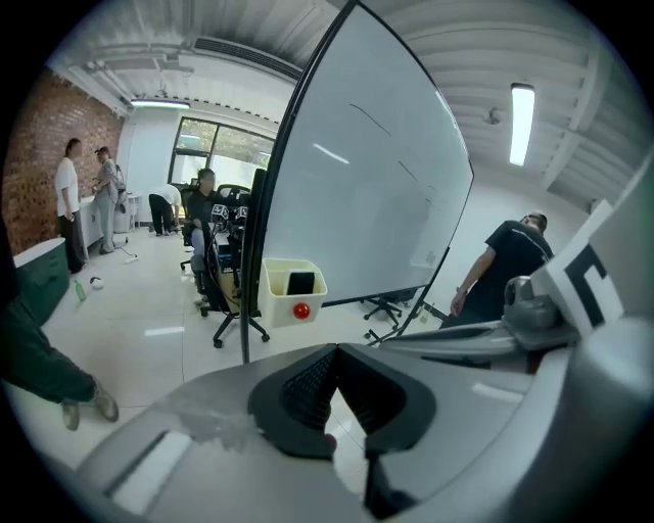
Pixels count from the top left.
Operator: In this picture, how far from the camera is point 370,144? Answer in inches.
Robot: 12.2 inches
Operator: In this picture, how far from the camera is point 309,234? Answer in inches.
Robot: 13.6 inches
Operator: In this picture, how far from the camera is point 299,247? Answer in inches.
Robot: 13.7 inches
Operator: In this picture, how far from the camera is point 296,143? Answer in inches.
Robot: 9.4 inches
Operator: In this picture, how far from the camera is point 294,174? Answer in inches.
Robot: 10.5 inches
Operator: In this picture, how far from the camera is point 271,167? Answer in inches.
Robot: 9.3 inches
